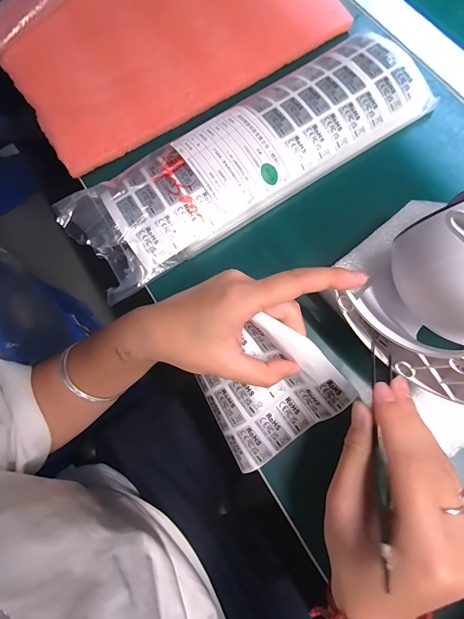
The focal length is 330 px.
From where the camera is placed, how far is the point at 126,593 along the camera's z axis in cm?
24.8

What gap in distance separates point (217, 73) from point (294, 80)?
0.275 ft

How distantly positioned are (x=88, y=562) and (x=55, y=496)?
59mm

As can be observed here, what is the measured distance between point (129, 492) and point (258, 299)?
339 mm

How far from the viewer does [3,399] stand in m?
0.293

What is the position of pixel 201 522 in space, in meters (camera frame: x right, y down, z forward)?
(-0.039, 0.276, 0.432)

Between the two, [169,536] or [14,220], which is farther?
[14,220]

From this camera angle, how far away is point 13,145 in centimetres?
102.4

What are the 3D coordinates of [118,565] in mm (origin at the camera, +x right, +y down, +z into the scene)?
(-86, 194, 254)

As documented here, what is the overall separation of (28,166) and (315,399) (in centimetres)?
127.8

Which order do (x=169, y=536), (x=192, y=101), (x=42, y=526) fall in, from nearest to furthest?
(x=42, y=526)
(x=192, y=101)
(x=169, y=536)

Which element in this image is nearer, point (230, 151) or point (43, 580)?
point (43, 580)

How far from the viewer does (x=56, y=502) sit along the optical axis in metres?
0.261

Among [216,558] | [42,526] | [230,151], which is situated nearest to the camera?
[42,526]

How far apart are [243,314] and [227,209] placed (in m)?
0.123

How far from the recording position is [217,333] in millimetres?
213

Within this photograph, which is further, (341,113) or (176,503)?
(176,503)

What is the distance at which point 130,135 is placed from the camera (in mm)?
335

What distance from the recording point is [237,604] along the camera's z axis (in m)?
0.380

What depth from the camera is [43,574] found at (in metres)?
0.212

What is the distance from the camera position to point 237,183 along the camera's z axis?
28.9cm

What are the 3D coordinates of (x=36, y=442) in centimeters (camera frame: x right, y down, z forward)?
(-17.2, 11.7, 29.2)

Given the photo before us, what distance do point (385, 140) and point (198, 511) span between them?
48.3 cm
